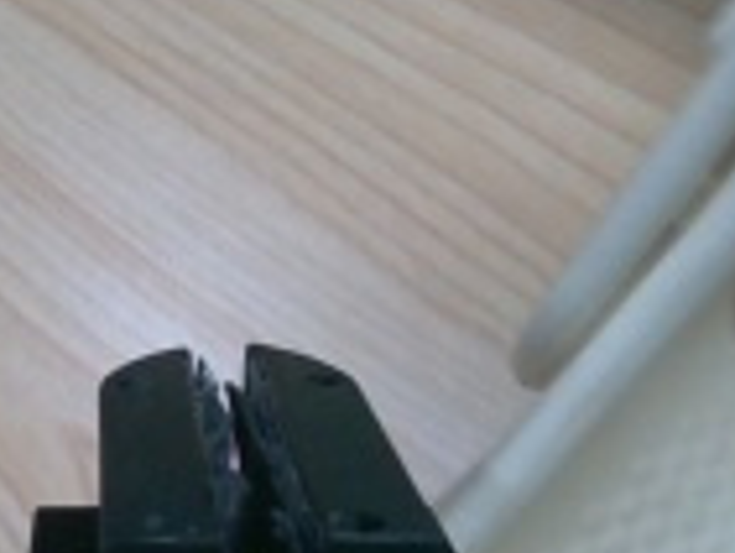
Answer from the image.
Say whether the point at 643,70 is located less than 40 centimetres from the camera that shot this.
yes
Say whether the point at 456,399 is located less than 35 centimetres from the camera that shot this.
yes
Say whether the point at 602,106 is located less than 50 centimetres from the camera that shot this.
yes
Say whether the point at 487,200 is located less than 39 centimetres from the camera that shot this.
yes
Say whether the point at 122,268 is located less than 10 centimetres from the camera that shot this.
no
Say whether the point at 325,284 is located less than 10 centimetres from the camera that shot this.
no
